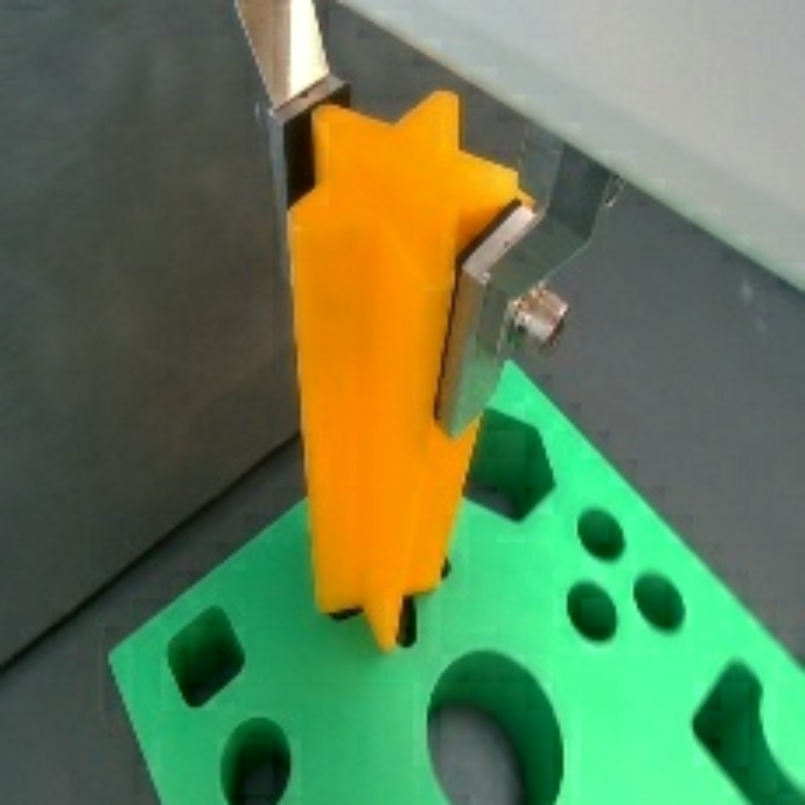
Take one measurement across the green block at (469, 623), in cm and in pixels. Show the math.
True size ~ 25.0 cm
Edges: (152, 623), (754, 623)
Size in the image = 754 - 152 = 602 px
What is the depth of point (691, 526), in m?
0.309
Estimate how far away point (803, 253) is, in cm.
6.2
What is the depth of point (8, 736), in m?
0.245
